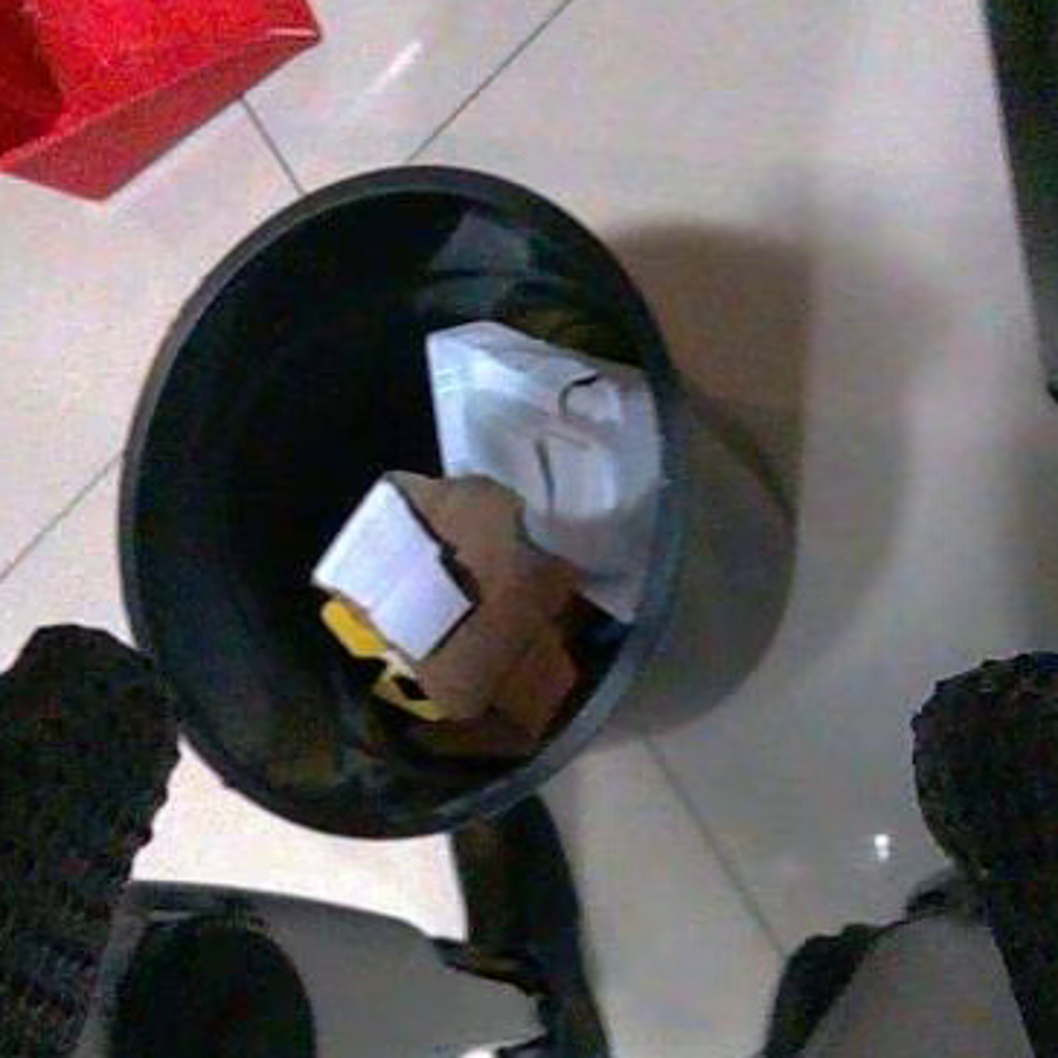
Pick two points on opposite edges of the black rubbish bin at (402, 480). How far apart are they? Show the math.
Real size ≈ 25.4 cm
Opposite edges: (402, 170), (402, 835)
Apparent size = 835 − 170 = 665 px
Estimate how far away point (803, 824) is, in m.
0.615
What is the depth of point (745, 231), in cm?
62.7
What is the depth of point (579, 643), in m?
0.538
